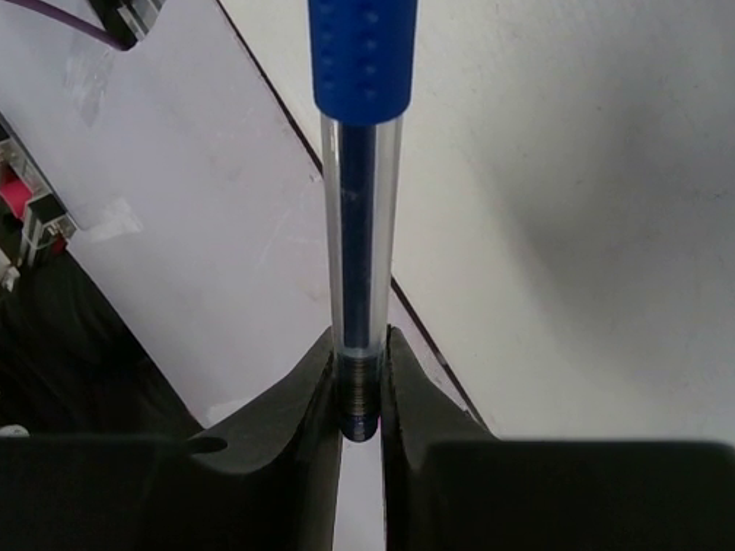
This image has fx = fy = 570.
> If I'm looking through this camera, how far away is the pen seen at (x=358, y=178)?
Around 0.081 m
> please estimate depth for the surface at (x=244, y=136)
Around 0.345 m
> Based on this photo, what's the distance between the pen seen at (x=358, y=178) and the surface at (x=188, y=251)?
Around 0.453 m
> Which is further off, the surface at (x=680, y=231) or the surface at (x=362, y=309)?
The surface at (x=680, y=231)
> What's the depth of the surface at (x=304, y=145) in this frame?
Around 0.313 m
